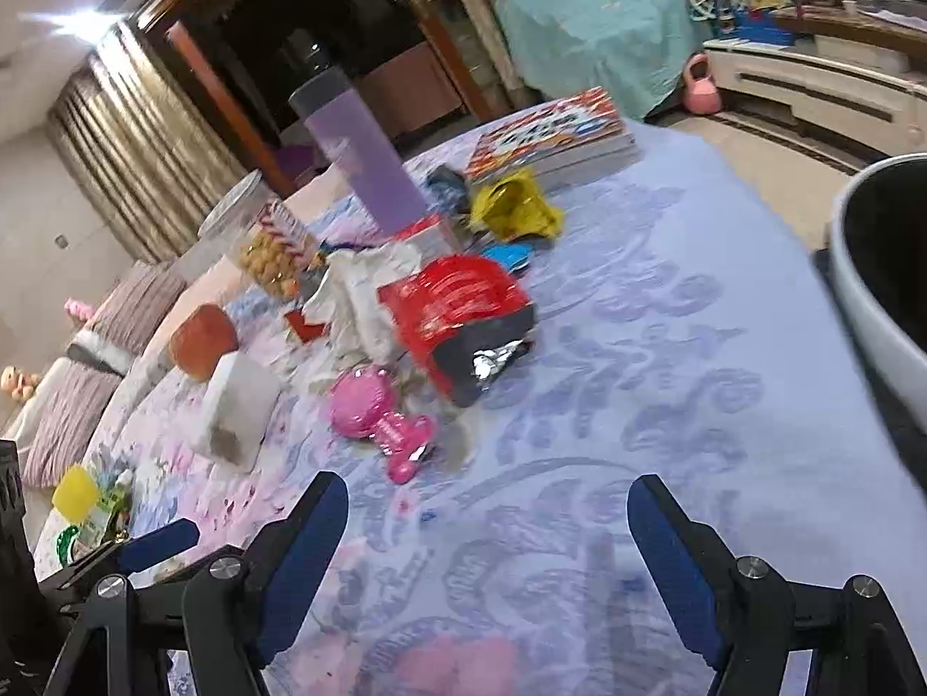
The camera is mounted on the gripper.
- If a cord tied at the lens exactly reached the yellow wrapper, would it be too short for the red packet at 464,319?
[A] yes
[B] no
- B
- Which would a tape measure from the camera show a smaller reading for, the red packet at 464,319 or the yellow wrapper?
[A] the yellow wrapper
[B] the red packet
- B
